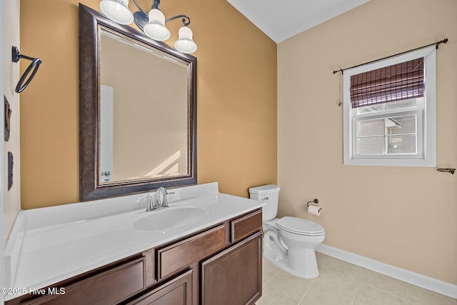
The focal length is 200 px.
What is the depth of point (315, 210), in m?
2.219
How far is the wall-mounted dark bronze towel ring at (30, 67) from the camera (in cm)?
74.5
